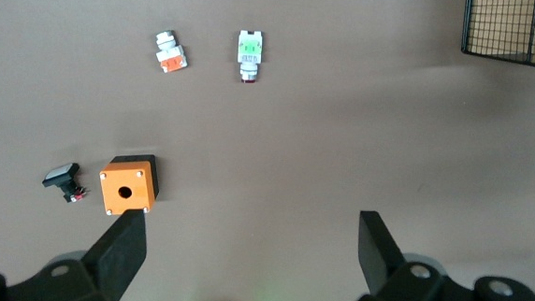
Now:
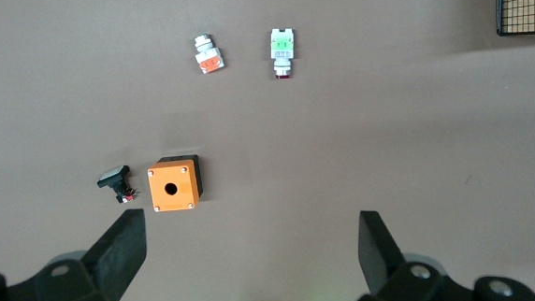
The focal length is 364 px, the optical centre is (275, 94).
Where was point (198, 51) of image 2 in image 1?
[160, 49]
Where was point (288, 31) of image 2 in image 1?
[257, 34]
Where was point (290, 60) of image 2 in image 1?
[257, 64]
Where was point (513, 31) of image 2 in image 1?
[476, 51]
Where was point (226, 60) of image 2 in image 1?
[190, 59]
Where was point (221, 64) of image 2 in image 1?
[183, 64]
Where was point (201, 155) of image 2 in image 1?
[158, 155]
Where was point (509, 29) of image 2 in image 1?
[473, 49]
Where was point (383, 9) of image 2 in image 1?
[355, 18]
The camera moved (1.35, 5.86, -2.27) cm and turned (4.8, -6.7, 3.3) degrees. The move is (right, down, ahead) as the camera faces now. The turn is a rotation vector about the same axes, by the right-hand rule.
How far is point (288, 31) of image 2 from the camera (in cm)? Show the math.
Match in image 1: (257, 34)
Lens distortion: small
Corrected for the turn = (257, 34) rotated by (-4.8, 6.7, -3.3) degrees = (297, 65)
Disparity in y = 65 − 31 = 34 px
Pixels from centre = 65 − 94 = -29 px
Depth = (focal length × move down − pixels from centre × move ahead) / disparity = (364 × 5.86 − (-29) × (-2.27)) / 34 = (2133.04 − 65.83) / 34 = 2067.21 / 34 = 60.8 cm
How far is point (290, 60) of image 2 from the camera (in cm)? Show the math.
Match in image 1: (257, 64)
Lens distortion: small
Corrected for the turn = (257, 64) rotated by (-4.8, 6.7, -3.3) degrees = (299, 94)
Disparity in y = 94 − 60 = 34 px
Pixels from centre = 94 − 94 = 0 px
Depth = (focal length × move down − pixels from centre × move ahead) / disparity = (364 × 5.86 − 0 × (-2.27)) / 34 = (2133.04 − 0) / 34 = 2133.04 / 34 = 62.7 cm
